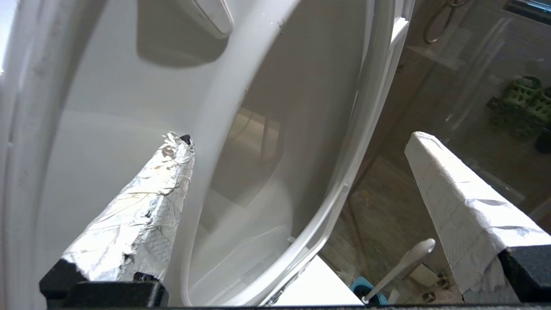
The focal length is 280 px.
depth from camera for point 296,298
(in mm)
436
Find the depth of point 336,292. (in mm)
468
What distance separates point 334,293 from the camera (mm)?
467
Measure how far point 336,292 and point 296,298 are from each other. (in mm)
77
